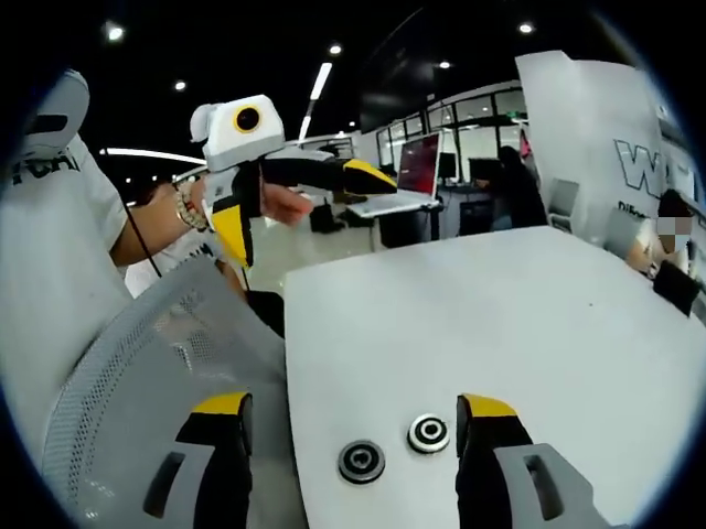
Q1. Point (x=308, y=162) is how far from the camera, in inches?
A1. Point (x=308, y=162) sits about 7.0 inches away.

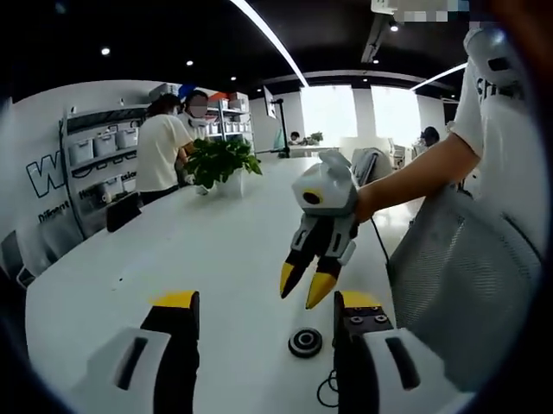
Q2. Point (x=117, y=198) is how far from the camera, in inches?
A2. Point (x=117, y=198) sits about 62.6 inches away.

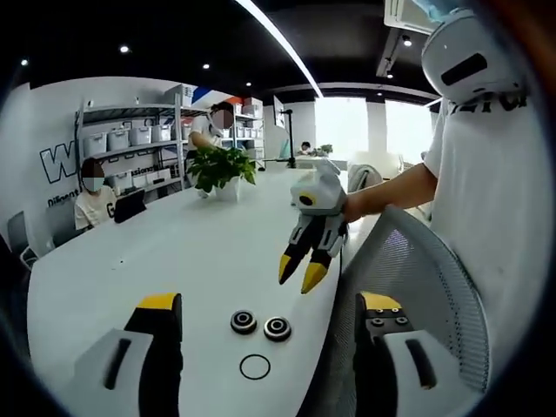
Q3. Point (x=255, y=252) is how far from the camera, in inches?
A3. Point (x=255, y=252) sits about 19.2 inches away.

